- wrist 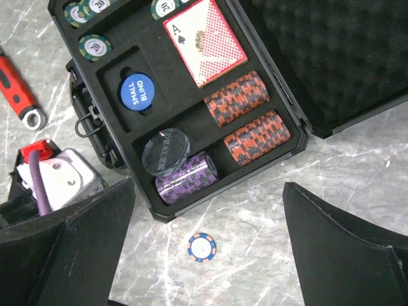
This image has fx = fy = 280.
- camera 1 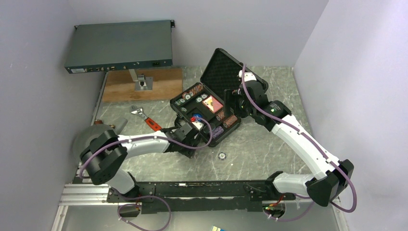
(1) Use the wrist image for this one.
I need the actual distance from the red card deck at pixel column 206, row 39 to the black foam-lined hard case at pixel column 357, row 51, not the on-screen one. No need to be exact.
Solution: 16 cm
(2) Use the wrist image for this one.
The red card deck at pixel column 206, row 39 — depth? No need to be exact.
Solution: 32 cm
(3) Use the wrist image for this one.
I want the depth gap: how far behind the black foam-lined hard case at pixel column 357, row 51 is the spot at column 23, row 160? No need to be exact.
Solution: 6 cm
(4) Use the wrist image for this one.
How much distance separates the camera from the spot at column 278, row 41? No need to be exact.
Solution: 31 cm
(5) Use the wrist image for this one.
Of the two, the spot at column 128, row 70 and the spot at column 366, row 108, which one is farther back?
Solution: the spot at column 128, row 70
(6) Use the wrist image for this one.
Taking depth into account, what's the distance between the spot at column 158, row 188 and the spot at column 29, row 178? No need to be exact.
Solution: 13 cm
